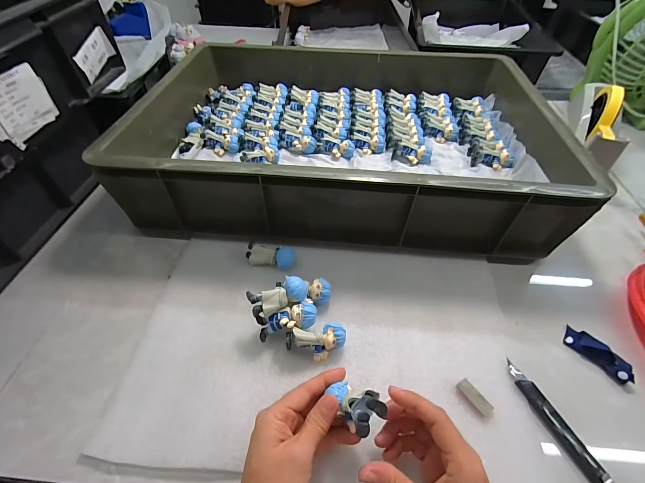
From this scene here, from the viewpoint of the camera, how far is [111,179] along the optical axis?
0.387 metres

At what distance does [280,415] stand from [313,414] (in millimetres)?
27

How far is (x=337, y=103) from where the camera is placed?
24.27 inches

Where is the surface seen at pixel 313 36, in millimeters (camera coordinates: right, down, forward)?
(-29, -628, 984)

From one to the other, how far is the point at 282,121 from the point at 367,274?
32.3 centimetres

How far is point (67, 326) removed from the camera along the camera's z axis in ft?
1.222

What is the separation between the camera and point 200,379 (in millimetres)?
324

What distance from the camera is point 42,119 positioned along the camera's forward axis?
391 mm

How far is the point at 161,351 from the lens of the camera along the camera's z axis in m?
0.341

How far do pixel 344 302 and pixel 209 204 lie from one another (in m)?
0.210

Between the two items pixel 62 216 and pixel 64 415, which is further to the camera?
pixel 62 216

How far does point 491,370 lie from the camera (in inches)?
13.14

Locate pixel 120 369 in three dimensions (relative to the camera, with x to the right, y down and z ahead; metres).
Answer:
(-0.210, 0.133, 0.333)

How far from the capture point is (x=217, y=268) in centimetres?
41.9

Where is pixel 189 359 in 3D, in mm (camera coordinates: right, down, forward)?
(-139, 124, 336)

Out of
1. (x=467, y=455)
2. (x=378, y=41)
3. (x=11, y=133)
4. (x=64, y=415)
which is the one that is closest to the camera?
(x=467, y=455)

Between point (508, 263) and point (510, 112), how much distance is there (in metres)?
0.303

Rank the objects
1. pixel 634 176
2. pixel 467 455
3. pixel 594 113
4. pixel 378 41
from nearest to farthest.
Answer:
pixel 467 455, pixel 594 113, pixel 634 176, pixel 378 41

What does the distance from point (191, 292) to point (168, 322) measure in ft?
0.147

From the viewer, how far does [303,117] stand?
578 mm

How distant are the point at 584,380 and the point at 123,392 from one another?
1.540 feet

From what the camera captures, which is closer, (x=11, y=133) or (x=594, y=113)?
(x=11, y=133)

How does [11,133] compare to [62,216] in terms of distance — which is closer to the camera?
[11,133]
